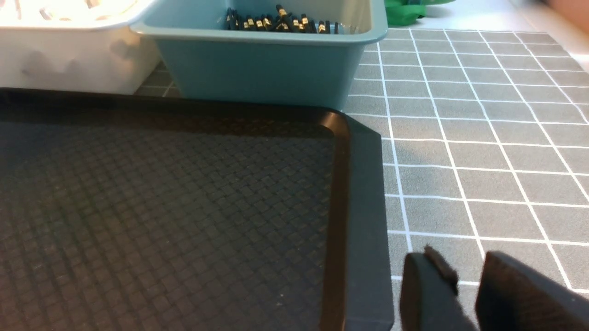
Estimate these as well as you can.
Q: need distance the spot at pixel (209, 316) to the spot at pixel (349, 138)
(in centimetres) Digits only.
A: 17.4
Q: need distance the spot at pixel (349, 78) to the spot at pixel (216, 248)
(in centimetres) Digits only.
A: 20.0
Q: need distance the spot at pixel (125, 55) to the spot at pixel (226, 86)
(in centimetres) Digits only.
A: 9.9
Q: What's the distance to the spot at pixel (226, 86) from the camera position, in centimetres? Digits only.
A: 40.4
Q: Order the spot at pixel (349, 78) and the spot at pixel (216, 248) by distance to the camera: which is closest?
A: spot at pixel (216, 248)
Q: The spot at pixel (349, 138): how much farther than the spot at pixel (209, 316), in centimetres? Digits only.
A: 9.6
